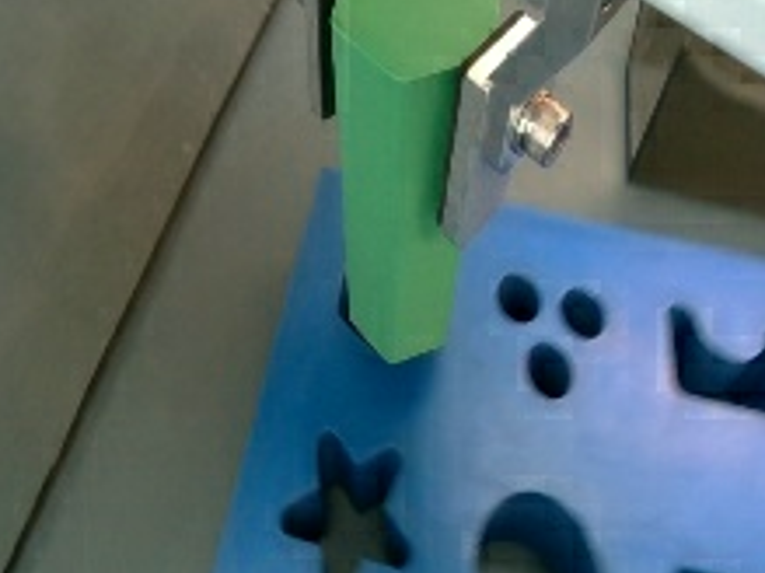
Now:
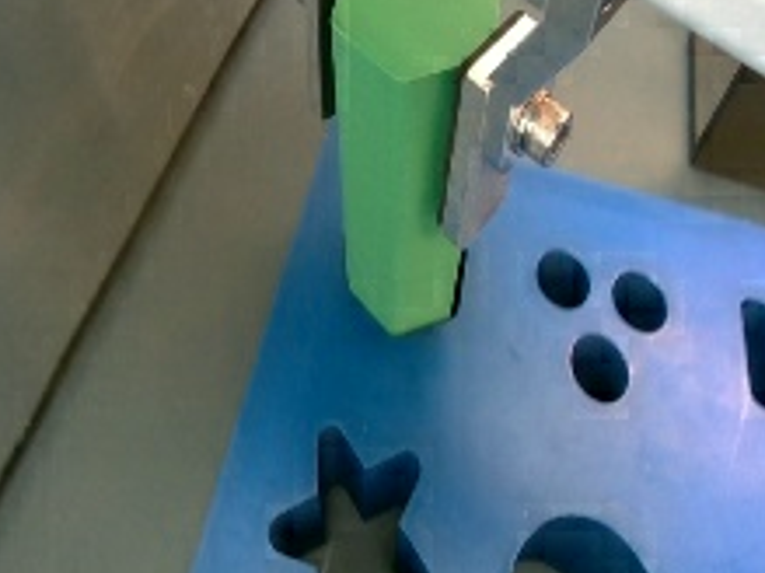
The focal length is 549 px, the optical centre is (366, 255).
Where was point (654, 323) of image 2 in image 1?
[596, 329]
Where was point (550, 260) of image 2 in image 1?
[508, 282]
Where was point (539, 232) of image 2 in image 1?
[498, 258]
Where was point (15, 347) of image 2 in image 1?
[49, 382]
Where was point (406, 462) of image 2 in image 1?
[391, 457]
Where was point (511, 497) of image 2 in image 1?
[477, 480]
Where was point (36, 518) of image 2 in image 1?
[72, 531]
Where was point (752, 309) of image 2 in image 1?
[676, 313]
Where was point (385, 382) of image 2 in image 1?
[371, 392]
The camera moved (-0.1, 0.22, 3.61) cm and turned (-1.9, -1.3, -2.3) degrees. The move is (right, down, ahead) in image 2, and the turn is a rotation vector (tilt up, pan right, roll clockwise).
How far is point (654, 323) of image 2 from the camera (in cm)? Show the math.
Match in image 1: (596, 329)
Lens distortion: small, but non-square pixels can throw off triangulation
Estimated depth ≈ 19.5 cm
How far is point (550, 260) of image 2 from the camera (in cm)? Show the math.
Match in image 1: (508, 282)
Lens distortion: small
Corrected for the turn = (508, 282) rotated by (1.9, 1.3, 2.3) degrees = (520, 270)
Shift in x = 520 − 550 = -30 px
Pixels from centre = 520 − 366 = 154 px
Depth = (focal length × move right − pixels from centre × move ahead) ÷ shift = (549 × (-0.1) − 154 × 3.61) ÷ (-30) = (-54.9 − 555.94) ÷ (-30) = -610.84 ÷ (-30) = 20.4 cm
